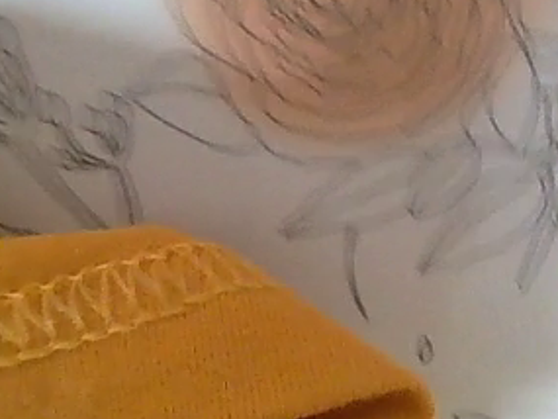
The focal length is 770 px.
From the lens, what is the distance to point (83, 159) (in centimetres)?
9.3

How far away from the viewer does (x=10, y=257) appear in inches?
3.02

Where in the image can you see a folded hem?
[249,369]

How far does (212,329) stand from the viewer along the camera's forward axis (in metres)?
0.08

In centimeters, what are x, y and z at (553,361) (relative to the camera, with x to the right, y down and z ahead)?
(3.5, 1.9, 9.7)

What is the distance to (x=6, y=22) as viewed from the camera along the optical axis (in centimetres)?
8.8

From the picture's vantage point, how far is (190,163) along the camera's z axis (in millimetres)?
92

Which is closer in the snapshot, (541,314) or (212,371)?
(212,371)

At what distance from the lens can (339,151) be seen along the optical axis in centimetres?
9.0

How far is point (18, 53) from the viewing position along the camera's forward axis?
0.09 meters

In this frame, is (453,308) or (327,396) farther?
(453,308)

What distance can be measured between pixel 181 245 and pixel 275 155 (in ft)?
0.06

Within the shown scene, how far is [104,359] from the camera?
2.90 inches

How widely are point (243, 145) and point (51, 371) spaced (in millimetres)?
34

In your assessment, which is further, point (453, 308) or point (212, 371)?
point (453, 308)

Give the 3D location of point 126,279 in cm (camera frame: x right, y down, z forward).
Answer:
(-1.5, 0.7, 7.6)
